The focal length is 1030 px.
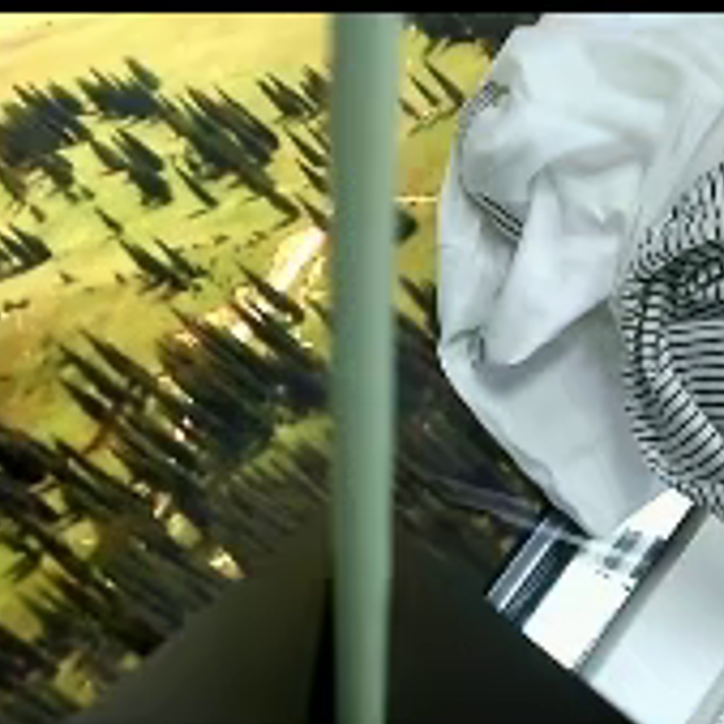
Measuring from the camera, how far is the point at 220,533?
484 millimetres

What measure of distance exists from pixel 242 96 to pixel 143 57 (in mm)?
49

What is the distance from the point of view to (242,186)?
1.617 ft

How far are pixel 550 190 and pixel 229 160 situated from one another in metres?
0.152

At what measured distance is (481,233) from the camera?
1.659 feet

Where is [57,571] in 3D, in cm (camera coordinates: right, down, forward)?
(-13.8, 9.5, 46.1)

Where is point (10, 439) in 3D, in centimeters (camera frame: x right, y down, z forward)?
(-15.8, 3.5, 45.6)

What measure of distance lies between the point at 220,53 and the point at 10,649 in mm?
294

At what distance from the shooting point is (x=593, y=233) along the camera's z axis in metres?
0.477

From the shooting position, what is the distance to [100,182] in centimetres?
47.3

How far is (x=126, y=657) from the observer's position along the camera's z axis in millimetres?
471

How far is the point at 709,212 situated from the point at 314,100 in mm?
193

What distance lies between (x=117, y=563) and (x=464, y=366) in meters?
0.189

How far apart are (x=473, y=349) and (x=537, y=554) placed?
0.112 metres

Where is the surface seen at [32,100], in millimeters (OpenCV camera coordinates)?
(-150, -119, 467)

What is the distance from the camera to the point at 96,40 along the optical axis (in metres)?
0.479

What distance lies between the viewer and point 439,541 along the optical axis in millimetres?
509

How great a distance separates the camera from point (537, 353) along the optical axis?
0.517 m
